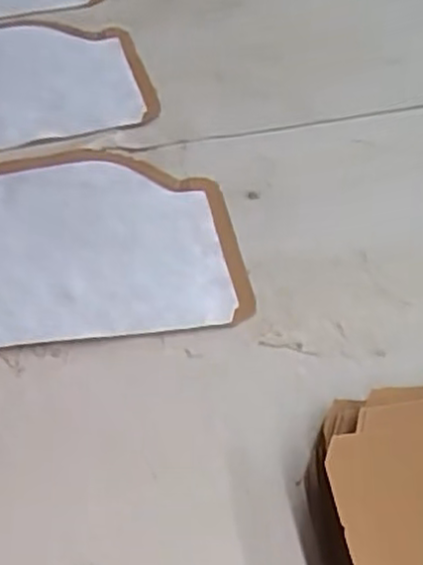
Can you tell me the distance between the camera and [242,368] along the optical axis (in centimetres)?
33.8

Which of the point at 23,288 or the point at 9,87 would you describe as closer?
the point at 23,288

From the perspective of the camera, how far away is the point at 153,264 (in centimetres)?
37.5

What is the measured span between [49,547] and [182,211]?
203 mm

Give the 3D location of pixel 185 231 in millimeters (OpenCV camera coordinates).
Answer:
(-15, -26, 387)

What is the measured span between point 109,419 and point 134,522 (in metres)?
0.053

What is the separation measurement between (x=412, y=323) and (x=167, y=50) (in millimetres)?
278

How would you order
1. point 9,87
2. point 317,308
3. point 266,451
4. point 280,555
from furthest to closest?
point 9,87
point 317,308
point 266,451
point 280,555

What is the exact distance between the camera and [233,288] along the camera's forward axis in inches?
14.39

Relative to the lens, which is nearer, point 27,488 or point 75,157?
point 27,488

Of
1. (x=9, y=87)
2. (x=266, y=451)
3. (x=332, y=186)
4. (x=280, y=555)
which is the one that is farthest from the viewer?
(x=9, y=87)

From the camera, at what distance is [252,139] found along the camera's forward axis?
0.447 m

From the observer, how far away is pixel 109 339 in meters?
0.342

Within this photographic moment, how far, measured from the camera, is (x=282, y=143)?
1.461ft

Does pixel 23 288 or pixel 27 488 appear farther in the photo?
pixel 23 288

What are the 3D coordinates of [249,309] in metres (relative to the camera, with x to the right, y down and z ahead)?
(0.019, 0.015, 0.358)

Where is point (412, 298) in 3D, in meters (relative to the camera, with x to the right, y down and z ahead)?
(0.102, 0.011, 0.369)

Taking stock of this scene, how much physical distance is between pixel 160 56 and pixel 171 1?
50 millimetres

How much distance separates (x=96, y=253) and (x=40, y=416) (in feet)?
0.338

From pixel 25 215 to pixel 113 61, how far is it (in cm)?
14.8

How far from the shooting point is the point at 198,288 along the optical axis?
0.365 meters

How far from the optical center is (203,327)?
349 millimetres

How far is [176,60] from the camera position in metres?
0.517
